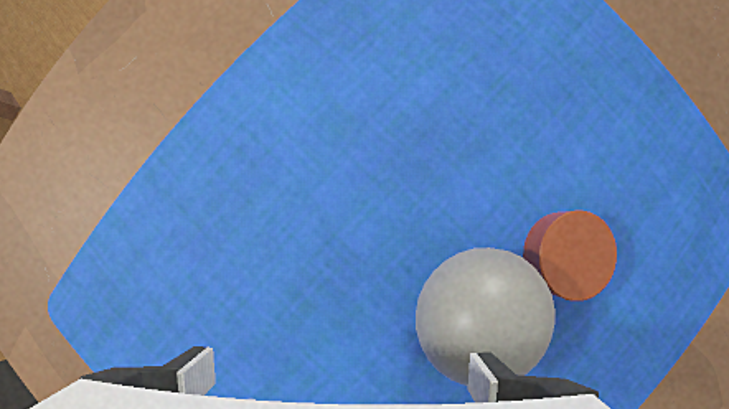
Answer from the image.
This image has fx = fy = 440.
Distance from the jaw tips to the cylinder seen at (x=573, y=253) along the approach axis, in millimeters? 62 mm.
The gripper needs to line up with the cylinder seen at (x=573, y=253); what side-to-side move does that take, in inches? Just about 4.5 in right.
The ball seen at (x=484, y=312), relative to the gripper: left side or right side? Right.
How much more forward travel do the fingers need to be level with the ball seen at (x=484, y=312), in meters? That'd be 0.024 m.
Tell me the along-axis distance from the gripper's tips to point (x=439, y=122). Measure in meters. 0.091 m or so.
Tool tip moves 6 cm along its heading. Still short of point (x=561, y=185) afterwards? yes
